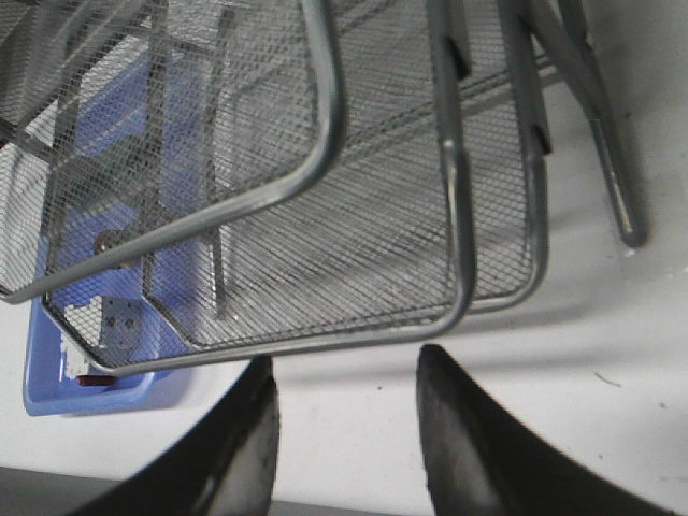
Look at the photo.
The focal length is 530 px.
the point at (393, 334) observed depth (millimeters) = 202
distance camera to the point at (359, 324) (millimeters) = 239
the point at (83, 174) vs the point at (658, 324) depth delta (millimeters) = 50
